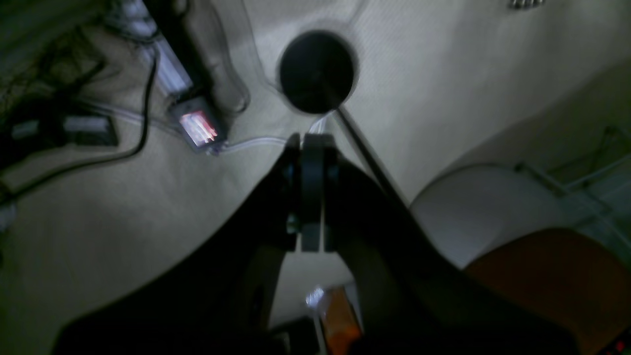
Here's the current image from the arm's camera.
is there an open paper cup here nope
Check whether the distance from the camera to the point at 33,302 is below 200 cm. yep
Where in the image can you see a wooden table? I don't see any wooden table in this image.
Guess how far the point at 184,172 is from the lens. 78.3 cm
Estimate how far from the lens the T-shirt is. The camera can't see the T-shirt from here.
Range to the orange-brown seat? 73.3 cm
